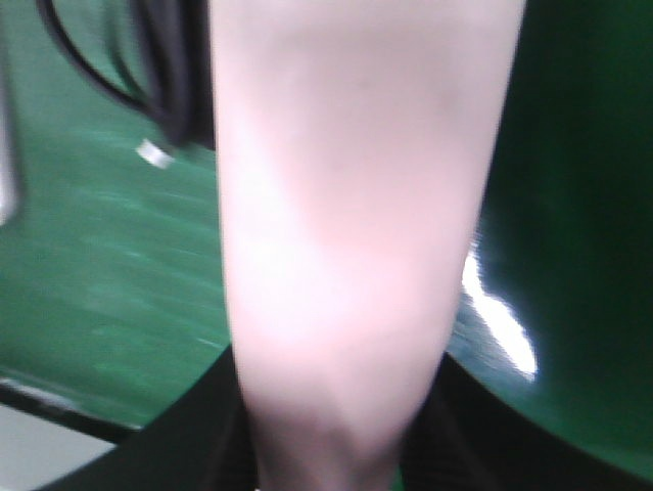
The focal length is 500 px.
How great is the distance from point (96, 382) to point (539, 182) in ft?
0.583

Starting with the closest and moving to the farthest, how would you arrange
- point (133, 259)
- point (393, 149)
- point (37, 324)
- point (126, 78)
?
point (393, 149), point (126, 78), point (133, 259), point (37, 324)

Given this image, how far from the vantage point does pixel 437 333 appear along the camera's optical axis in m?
0.087

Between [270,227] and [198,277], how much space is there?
3.56 inches

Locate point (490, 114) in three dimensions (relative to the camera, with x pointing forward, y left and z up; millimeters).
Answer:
(79, -26, 21)

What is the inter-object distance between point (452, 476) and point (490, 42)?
58 millimetres

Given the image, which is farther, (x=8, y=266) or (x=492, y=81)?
(x=8, y=266)

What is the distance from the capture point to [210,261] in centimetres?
15.9

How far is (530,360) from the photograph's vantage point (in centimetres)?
16.1

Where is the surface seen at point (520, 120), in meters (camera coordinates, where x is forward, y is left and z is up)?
(0.126, -0.049, 0.031)

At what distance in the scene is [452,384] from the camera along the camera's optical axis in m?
0.088

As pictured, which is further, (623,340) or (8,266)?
(8,266)

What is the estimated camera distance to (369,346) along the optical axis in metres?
0.083

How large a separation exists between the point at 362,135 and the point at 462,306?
0.324ft

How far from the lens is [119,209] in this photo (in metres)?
0.159

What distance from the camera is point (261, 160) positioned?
77 mm

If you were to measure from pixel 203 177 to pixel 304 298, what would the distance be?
7.5cm

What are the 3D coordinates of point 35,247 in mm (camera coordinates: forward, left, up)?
(178, 102, 0)

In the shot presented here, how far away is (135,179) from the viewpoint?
0.498 feet

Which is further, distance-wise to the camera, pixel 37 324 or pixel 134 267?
pixel 37 324

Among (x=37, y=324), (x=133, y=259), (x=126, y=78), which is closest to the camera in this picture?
(x=126, y=78)

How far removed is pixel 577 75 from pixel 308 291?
87 millimetres

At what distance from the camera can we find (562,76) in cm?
12.0
